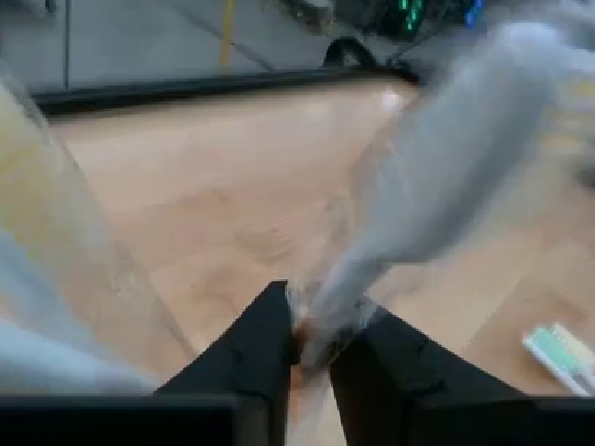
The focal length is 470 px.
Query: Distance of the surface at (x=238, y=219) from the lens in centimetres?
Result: 30.1cm
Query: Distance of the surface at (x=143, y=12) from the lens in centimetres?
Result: 302.2cm
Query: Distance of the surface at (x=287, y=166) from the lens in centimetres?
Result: 36.9cm
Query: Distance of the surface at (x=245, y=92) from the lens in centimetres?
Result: 45.3cm
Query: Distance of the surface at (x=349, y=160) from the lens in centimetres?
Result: 41.0cm
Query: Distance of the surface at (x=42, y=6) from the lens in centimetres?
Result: 260.1cm
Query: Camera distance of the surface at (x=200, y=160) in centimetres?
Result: 33.9cm
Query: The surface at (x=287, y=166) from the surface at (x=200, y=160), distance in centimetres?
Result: 7.0cm
